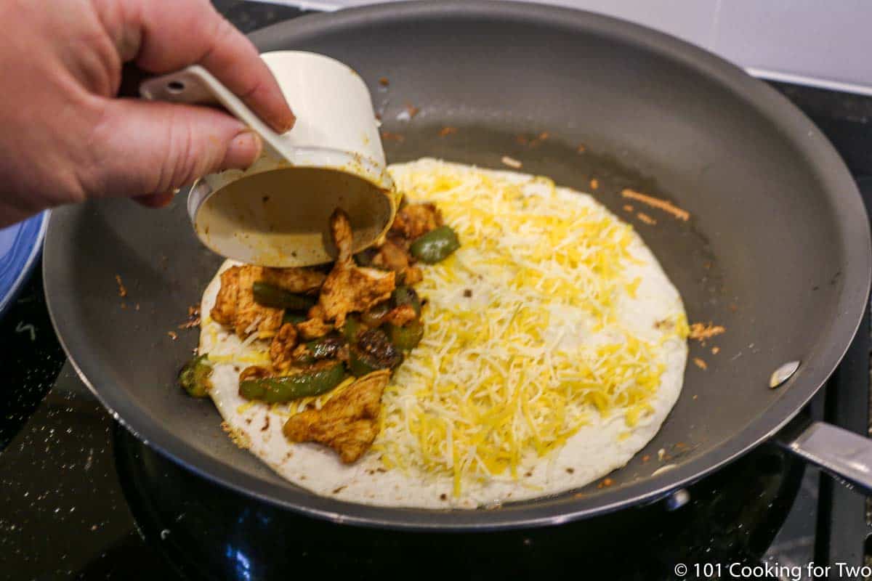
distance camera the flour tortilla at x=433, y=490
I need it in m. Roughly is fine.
About 0.36 m

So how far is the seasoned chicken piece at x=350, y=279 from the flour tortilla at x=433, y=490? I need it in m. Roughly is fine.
About 0.09 m

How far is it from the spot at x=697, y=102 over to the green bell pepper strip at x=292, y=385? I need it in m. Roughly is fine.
About 0.24 m

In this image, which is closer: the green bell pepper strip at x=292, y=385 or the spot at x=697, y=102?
The green bell pepper strip at x=292, y=385

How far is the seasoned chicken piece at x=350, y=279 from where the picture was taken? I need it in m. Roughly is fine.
About 0.39 m

